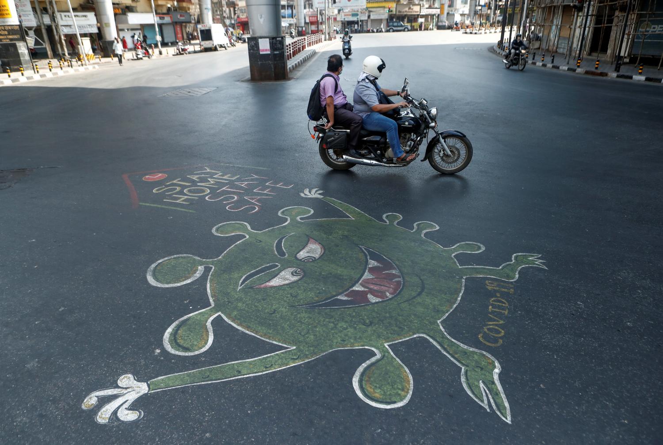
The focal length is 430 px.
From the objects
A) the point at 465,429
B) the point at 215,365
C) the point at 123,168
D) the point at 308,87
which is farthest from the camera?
the point at 308,87

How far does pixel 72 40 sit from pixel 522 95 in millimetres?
33106

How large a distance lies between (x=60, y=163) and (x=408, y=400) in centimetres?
708

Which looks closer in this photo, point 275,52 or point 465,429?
point 465,429

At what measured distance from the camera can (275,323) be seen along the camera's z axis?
312cm

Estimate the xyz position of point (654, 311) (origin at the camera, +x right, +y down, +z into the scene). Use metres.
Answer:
(2.42, 0.67, 3.21)

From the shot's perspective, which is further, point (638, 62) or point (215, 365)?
point (638, 62)

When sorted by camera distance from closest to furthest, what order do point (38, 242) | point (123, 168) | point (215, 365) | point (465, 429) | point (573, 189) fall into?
point (465, 429) → point (215, 365) → point (38, 242) → point (573, 189) → point (123, 168)

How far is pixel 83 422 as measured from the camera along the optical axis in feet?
7.75

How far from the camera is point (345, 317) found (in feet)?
10.4

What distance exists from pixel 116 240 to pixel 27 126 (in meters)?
7.79

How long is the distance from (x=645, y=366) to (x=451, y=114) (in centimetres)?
835

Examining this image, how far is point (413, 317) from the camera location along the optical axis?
3.17 m

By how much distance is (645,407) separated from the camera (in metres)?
2.40

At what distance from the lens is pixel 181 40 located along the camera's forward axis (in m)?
50.2

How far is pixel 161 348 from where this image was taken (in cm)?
289

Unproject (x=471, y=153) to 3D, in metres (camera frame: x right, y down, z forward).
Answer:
(2.04, -1.01, 6.24)

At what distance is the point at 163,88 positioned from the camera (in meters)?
15.5

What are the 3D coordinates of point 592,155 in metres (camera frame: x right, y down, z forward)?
(4.31, -1.10, 7.06)

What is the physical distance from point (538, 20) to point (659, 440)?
1361 inches

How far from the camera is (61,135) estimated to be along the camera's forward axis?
29.8ft

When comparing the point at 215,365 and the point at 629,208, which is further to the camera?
the point at 629,208

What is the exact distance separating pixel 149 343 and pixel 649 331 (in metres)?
3.48
